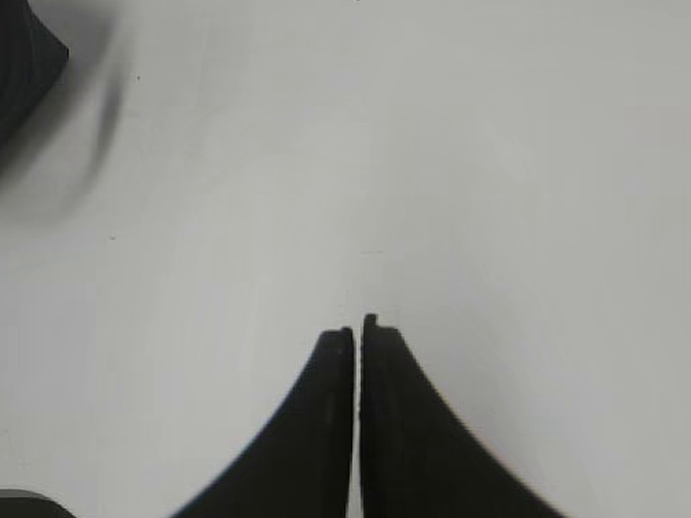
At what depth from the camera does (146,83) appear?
47.2 centimetres

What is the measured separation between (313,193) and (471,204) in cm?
9.7

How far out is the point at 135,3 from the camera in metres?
0.52

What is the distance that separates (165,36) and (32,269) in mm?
204

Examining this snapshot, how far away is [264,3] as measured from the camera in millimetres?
514

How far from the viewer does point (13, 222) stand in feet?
1.35

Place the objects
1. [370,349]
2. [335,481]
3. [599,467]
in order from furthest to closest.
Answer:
1. [599,467]
2. [370,349]
3. [335,481]

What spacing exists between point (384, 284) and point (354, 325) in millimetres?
30

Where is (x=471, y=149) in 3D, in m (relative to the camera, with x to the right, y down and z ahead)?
(0.080, -0.070, 0.427)

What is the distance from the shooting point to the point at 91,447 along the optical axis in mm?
337

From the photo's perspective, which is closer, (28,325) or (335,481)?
(335,481)

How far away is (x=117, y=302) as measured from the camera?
38.0cm

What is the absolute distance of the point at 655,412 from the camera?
33.2 centimetres

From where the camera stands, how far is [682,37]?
1.556 feet

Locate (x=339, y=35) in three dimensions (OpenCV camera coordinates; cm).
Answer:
(-0.5, -16.4, 49.1)

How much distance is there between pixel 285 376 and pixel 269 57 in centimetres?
24.4

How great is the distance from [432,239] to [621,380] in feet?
0.41

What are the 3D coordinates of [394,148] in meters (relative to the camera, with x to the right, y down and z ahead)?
(0.031, -0.071, 0.431)

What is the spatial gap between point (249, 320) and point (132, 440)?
0.08 metres

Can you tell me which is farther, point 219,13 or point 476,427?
point 219,13

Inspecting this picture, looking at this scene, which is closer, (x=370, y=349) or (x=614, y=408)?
(x=370, y=349)

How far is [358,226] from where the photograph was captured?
40.0cm

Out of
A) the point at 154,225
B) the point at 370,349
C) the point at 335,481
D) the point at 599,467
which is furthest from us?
the point at 154,225
